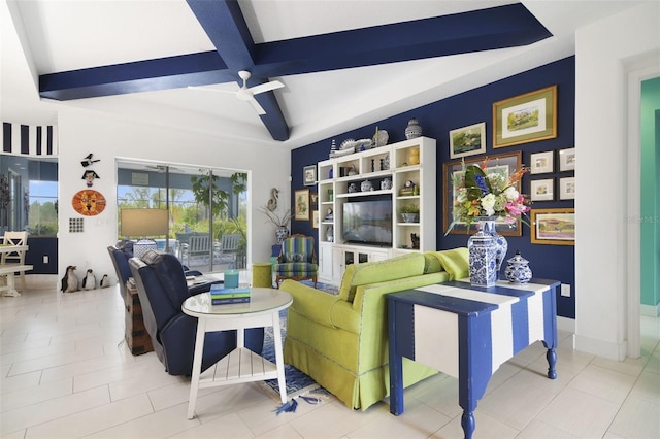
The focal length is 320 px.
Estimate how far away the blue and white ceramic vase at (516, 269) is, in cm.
223.8
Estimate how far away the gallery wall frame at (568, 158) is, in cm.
326.8
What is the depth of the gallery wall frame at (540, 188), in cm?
345.1
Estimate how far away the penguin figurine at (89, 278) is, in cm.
518.4
